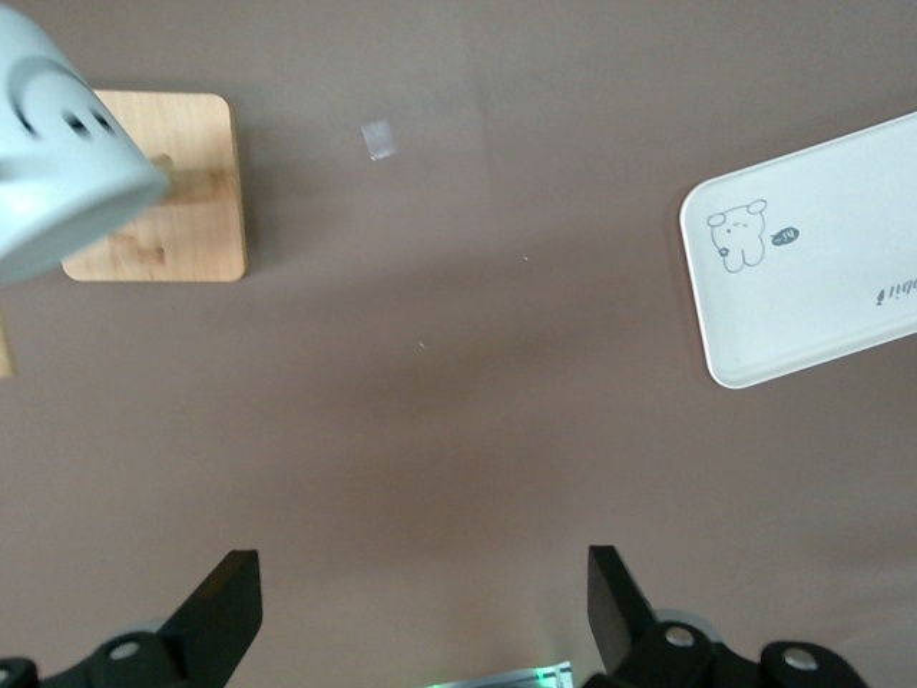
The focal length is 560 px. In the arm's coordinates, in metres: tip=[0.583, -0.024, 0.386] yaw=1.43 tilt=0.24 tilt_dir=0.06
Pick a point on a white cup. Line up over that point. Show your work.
White cup: at (75, 175)
Going straight down, the gripper lands at: (430, 287)
Offset right in the picture ≈ -0.147 m
Offset up in the picture ≈ 0.111 m
Picture right, in the arm's axes = (cos(yaw), sin(yaw)) = (cos(1.43), sin(1.43)) = (0.140, 0.990)
Picture up, in the arm's axes = (-sin(yaw), cos(yaw)) = (-0.990, 0.140)
Move = offset right × picture right + offset up × picture up = -0.147 × (0.140, 0.990) + 0.111 × (-0.990, 0.140) = (-0.130, -0.130) m
Target = tip + move = (0.583, -0.024) + (-0.130, -0.130) = (0.453, -0.154) m
Distance to move = √((-0.130)² + (-0.130)²) = 0.184 m
Lined up already (within 0.02 m)? 0.184 ≥ 0.02, so no
